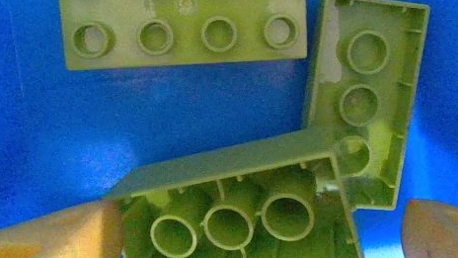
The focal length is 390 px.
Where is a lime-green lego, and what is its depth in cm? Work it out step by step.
Pixel: (143, 4)
Edges: (60, 7), (305, 0)
Size in the image = √((305 - 60)² + (7 - 0)²) = 245 px
True size ≈ 6.4 cm
Distance from the camera = focal length · true size / size in the image = 390 · 6.4 / 245 = 10.2 cm
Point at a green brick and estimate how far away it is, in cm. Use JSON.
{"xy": [258, 211], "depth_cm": 9.8}
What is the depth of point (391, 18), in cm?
11.6
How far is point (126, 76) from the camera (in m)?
0.120
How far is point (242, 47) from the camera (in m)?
0.104
